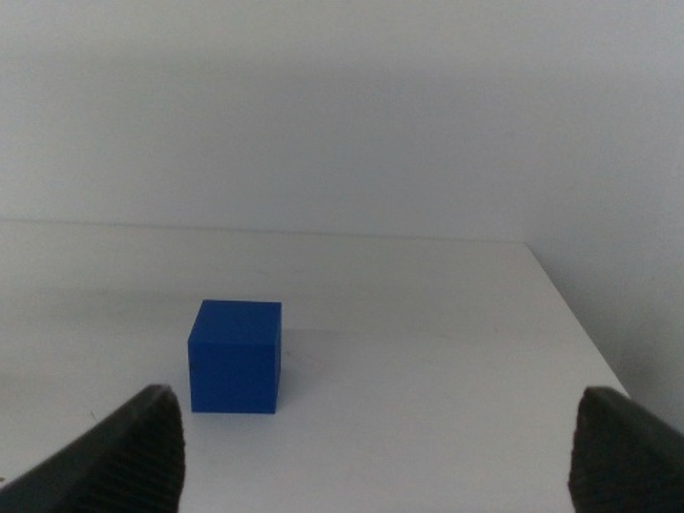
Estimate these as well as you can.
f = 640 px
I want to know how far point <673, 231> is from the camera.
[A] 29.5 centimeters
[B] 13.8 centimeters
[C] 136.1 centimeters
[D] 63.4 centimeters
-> [D]
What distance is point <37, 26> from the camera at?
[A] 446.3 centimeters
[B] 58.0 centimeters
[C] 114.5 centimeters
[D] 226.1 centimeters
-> [B]
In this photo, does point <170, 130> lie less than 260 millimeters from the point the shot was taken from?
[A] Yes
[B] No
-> [B]
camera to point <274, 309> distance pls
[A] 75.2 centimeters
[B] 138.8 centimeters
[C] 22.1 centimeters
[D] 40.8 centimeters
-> [D]
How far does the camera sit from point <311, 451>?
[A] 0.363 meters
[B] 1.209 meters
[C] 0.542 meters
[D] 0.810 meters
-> [A]
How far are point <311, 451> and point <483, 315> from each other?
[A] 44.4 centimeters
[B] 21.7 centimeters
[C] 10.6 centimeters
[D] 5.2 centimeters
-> [B]
